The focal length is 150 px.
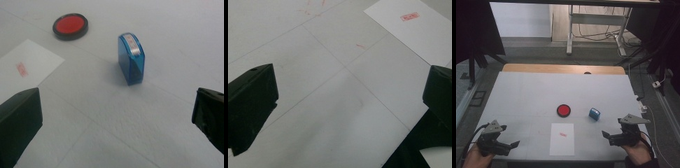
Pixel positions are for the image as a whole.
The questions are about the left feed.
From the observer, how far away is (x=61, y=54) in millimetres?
259

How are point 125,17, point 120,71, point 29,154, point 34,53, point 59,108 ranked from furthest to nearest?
1. point 125,17
2. point 34,53
3. point 120,71
4. point 59,108
5. point 29,154

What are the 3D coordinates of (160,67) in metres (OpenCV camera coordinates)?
(0.074, -0.025, 0.238)

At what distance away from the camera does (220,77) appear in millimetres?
226

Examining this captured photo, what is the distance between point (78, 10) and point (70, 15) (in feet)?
0.147

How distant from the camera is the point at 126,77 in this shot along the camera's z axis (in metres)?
0.218

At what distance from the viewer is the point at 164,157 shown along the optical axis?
16.9cm

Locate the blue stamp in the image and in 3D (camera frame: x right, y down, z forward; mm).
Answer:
(131,59), at (22, -29, 180)

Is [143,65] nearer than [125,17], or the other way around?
[143,65]

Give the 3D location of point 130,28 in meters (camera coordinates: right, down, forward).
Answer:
(0.035, -0.107, 0.294)

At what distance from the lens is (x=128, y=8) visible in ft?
1.092

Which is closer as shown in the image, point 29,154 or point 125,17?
point 29,154

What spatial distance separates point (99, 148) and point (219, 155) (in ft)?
0.429

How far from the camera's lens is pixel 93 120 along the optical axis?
0.632ft

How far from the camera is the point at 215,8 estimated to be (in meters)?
0.320

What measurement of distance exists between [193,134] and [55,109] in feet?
0.571

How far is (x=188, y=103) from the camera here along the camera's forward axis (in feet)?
0.671

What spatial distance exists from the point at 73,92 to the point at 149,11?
23.6 centimetres
